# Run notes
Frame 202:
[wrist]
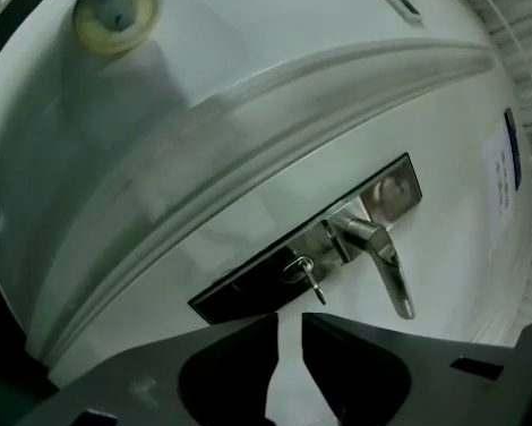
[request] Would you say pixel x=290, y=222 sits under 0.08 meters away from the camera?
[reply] No.
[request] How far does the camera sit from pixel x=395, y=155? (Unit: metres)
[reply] 0.174 meters.
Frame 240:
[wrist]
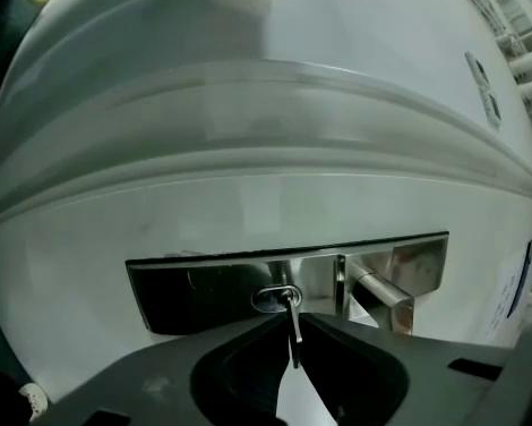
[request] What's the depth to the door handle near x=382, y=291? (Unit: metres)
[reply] 0.098 meters.
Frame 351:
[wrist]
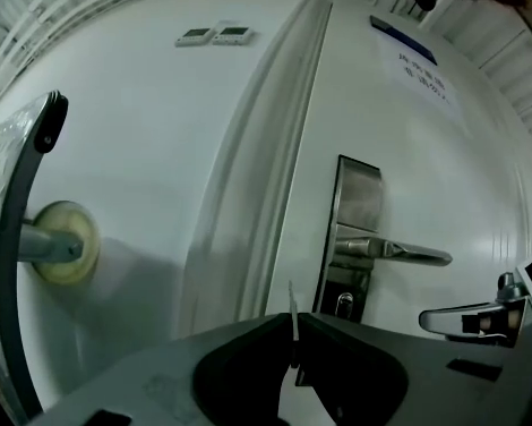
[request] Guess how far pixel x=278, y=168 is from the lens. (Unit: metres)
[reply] 0.229 meters.
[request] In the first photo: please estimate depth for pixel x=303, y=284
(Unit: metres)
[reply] 0.176 meters.
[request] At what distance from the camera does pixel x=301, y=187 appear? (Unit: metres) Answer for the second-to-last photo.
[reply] 0.124 meters.
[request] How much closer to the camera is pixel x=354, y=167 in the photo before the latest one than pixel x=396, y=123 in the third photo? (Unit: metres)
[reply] 0.116 meters.
